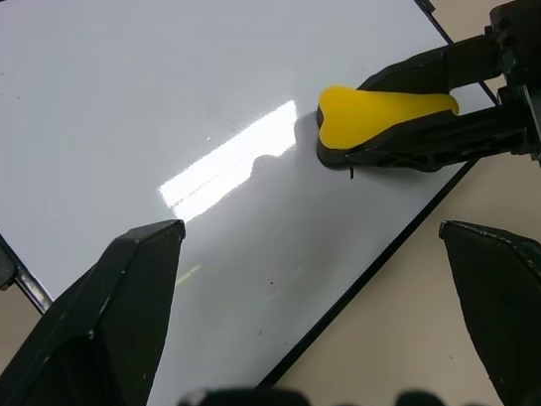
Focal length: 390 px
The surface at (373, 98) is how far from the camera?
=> It's 177 mm away.
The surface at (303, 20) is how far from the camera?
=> It's 223 mm away.
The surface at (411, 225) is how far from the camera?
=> It's 201 mm away.
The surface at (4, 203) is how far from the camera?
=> It's 140 mm away.
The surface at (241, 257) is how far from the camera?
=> It's 169 mm away.
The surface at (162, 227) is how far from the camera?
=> It's 93 mm away.
